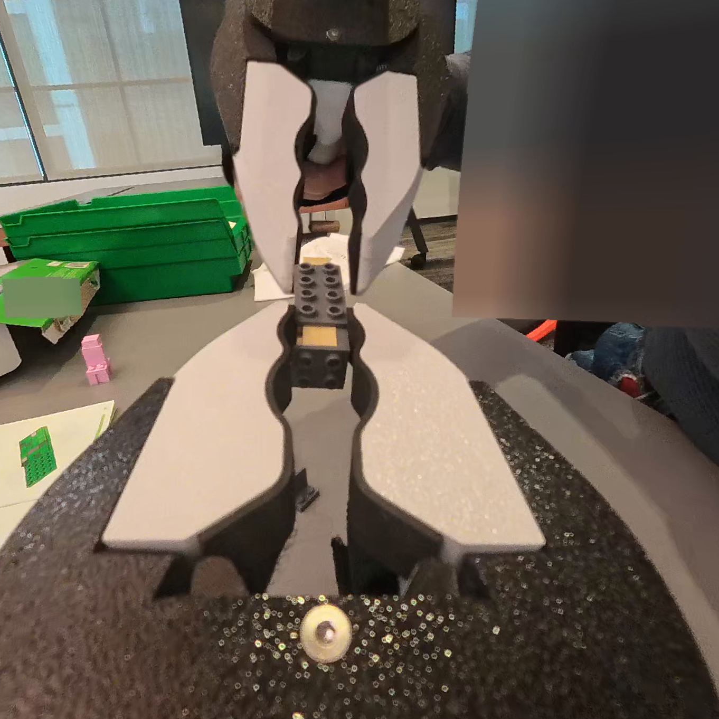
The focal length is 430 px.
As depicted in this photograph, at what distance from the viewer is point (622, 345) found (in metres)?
0.40

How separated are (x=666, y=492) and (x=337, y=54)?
0.27 m

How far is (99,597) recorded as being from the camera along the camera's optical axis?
0.06 meters

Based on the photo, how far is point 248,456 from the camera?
7.6 centimetres

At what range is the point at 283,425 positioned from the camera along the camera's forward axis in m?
0.08

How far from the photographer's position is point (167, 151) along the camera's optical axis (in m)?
3.55

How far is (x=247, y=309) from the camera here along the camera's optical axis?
513 mm

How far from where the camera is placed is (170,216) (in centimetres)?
50.7

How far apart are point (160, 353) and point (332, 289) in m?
0.34

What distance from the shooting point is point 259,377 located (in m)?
0.09

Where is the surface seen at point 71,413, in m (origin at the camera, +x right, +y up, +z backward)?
(-0.227, -0.040, -0.313)

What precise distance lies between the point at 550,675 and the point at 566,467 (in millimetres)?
37

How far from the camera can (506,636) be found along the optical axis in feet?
0.17

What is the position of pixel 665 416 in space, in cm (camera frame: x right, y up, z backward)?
(19.6, -3.4, -30.1)

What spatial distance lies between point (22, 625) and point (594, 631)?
0.237ft

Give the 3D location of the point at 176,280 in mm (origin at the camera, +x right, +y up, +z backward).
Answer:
(-255, 111, -553)

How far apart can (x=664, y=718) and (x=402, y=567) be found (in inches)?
1.39

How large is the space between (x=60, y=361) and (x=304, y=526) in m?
0.34
